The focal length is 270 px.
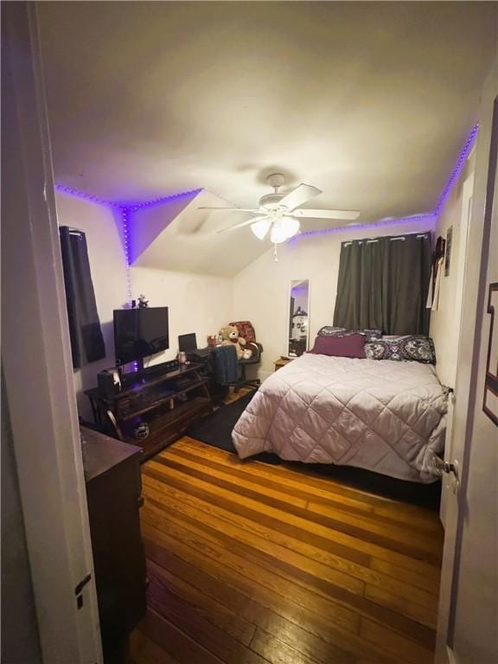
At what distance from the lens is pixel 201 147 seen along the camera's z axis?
65.5 inches

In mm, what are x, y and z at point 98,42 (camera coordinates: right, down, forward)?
(-548, -1057, 975)

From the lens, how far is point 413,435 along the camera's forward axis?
1855 millimetres

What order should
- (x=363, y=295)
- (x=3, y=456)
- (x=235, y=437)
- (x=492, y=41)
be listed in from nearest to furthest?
(x=3, y=456)
(x=492, y=41)
(x=235, y=437)
(x=363, y=295)

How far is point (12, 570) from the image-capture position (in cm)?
50

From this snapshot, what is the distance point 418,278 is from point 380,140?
2.12m

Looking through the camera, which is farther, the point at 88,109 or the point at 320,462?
the point at 320,462

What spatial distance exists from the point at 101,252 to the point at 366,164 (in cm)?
240

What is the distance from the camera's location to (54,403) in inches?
20.5

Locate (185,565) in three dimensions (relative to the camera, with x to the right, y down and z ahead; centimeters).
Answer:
(-35, 127, 146)

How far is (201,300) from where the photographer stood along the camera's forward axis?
3.86m

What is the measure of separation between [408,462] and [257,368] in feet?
9.32

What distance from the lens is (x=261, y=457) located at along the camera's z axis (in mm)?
2389

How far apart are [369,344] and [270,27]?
2.90m

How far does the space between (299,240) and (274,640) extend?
400cm

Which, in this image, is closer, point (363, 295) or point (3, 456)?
point (3, 456)

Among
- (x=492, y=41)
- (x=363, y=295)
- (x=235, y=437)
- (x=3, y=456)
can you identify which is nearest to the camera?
(x=3, y=456)

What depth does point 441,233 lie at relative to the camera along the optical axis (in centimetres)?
270

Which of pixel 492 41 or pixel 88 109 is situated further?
pixel 88 109

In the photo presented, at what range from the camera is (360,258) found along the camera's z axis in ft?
11.8

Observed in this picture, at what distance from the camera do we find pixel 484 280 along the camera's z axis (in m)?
0.69

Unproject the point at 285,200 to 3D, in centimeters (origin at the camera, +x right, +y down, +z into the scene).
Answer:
(26, -95, 192)

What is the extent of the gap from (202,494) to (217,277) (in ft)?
9.90
